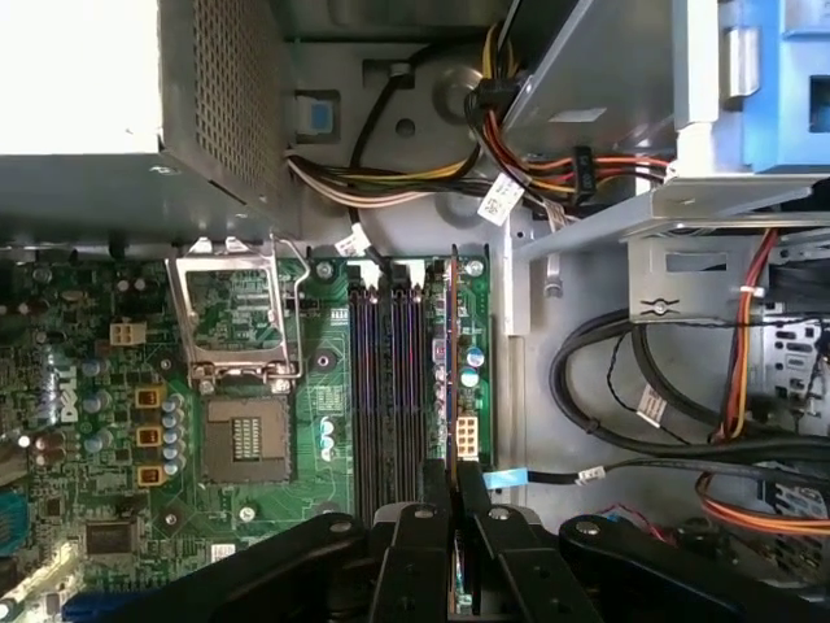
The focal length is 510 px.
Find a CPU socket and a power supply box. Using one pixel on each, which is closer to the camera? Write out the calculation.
CPU socket: pixel (248, 436), depth ≈ 24.4 cm
Power supply box: pixel (130, 117), depth ≈ 10.2 cm
Compare the depths: 10.2 < 24.4
Closer to the camera: power supply box
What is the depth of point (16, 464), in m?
0.235
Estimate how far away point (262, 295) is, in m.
0.243
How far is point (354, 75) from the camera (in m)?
0.252
